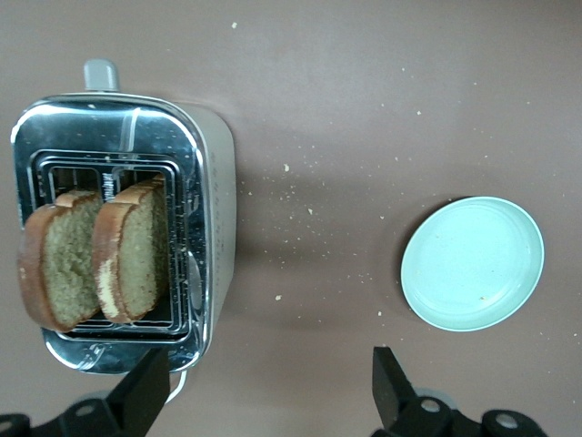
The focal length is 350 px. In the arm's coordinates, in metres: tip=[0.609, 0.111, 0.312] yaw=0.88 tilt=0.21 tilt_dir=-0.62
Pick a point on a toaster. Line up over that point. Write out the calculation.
Toaster: pixel (214, 228)
Where the gripper would land: (281, 200)
Gap right in the picture ≈ -0.055 m
Gap up in the picture ≈ 0.017 m (measured in the arm's xy plane; from this camera angle, the point appears below the landing spot)
Picture right, in the arm's axes = (cos(yaw), sin(yaw)) = (cos(0.88), sin(0.88)) = (0.637, 0.771)
Picture up, in the arm's axes = (-sin(yaw), cos(yaw)) = (-0.771, 0.637)
Move = gap right × picture right + gap up × picture up = -0.055 × (0.637, 0.771) + 0.017 × (-0.771, 0.637) = (-0.048, -0.032) m
Goal = tip + move = (0.609, 0.111) + (-0.048, -0.032) = (0.561, 0.079) m
Distance to move = √((-0.048)² + (-0.032)²) = 0.058 m
Lined up already (within 0.02 m)? 0.058 ≥ 0.02, so no
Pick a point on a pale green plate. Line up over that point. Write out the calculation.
Pale green plate: pixel (472, 265)
Where the gripper would land: (281, 200)
Gap right in the picture ≈ 0.268 m
Gap up in the picture ≈ -0.101 m
Picture right, in the arm's axes = (cos(yaw), sin(yaw)) = (cos(0.88), sin(0.88)) = (0.637, 0.771)
Picture up, in the arm's axes = (-sin(yaw), cos(yaw)) = (-0.771, 0.637)
Move = gap right × picture right + gap up × picture up = 0.268 × (0.637, 0.771) + (-0.101) × (-0.771, 0.637) = (0.249, 0.142) m
Goal = tip + move = (0.609, 0.111) + (0.249, 0.142) = (0.858, 0.253) m
Distance to move = √(0.249² + 0.142²) = 0.287 m
Lined up already (within 0.02 m)? 0.287 ≥ 0.02, so no
